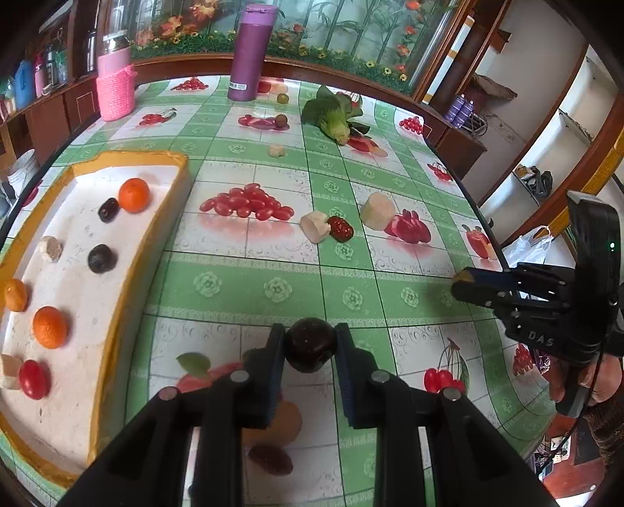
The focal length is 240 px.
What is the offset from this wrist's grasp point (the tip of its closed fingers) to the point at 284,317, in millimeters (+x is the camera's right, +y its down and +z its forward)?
(-19, 3, 54)

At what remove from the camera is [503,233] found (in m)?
1.073

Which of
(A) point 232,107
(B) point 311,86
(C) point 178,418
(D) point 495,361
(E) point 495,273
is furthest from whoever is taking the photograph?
(B) point 311,86

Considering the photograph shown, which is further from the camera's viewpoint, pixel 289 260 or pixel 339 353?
pixel 289 260

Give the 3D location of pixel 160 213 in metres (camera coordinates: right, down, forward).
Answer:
(-0.112, -0.041, 0.152)

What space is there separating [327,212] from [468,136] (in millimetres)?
1482

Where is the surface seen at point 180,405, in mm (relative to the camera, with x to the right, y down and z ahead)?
(-43, 46, 62)

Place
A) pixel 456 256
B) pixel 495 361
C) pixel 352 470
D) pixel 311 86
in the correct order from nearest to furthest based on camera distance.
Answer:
pixel 352 470 < pixel 495 361 < pixel 456 256 < pixel 311 86

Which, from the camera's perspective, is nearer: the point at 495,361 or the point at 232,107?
the point at 495,361

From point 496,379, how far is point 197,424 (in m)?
0.315

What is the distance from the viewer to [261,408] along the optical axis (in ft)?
0.217

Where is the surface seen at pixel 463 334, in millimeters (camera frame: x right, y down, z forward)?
(176, 75, 224)

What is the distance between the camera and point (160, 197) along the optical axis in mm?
208

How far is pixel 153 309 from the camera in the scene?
155 millimetres

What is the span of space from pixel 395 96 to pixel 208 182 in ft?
4.222

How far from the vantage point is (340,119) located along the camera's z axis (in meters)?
0.343

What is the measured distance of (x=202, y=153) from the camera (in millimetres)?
263

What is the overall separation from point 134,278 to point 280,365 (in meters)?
0.108

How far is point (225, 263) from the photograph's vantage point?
7.64 inches

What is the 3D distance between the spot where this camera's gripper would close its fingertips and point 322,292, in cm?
7.8

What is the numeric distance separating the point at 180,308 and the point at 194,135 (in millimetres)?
264

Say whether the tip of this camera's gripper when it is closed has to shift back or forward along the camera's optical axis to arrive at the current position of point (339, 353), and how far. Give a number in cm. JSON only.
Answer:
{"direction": "back", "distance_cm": 3.3}

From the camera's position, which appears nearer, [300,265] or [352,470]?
[352,470]

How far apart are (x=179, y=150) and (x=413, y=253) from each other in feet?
1.073

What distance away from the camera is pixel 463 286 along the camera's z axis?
0.563 ft

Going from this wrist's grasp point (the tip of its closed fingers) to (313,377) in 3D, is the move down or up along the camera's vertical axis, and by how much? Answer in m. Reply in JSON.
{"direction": "down", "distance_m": 0.046}

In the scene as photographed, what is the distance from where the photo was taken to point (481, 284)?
0.525ft
